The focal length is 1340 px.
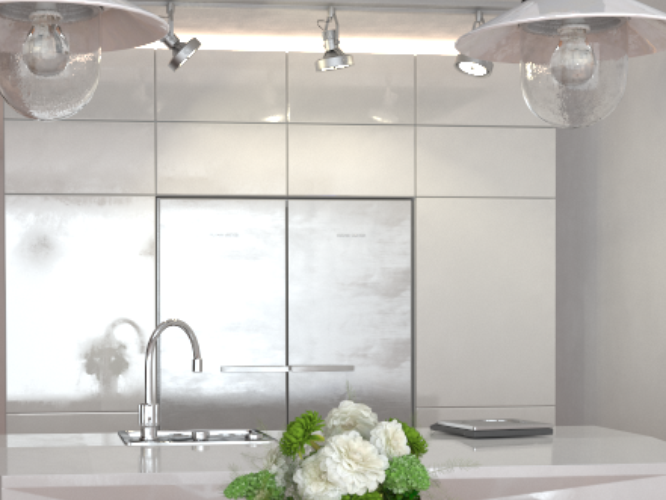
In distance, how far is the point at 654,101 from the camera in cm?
570

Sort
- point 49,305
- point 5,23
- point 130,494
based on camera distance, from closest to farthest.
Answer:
point 5,23
point 130,494
point 49,305

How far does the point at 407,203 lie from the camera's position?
19.4 feet

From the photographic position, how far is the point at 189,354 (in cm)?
566

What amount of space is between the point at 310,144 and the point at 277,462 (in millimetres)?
3850

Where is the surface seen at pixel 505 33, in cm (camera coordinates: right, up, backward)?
(28, 36, -229)

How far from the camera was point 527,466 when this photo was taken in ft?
12.9

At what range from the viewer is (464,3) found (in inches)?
206

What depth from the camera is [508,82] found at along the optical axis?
19.7 feet

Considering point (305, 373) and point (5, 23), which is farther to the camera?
point (305, 373)

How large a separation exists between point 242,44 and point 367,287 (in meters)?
1.19

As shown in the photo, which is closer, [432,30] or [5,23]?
[5,23]

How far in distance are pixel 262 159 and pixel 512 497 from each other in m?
2.27

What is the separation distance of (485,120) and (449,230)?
1.67 ft

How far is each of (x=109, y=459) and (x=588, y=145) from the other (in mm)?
3253

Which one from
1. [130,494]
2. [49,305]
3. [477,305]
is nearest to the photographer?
[130,494]

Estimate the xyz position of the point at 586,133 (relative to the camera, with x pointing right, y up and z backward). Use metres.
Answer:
(1.16, 0.53, -6.37)

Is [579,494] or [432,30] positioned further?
[432,30]

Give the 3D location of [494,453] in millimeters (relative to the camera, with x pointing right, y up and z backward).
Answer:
(493, -626, -4131)

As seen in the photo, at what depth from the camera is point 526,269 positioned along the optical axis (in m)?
5.99

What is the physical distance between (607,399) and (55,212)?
2.57m

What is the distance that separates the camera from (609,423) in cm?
605

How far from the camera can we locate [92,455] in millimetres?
3962
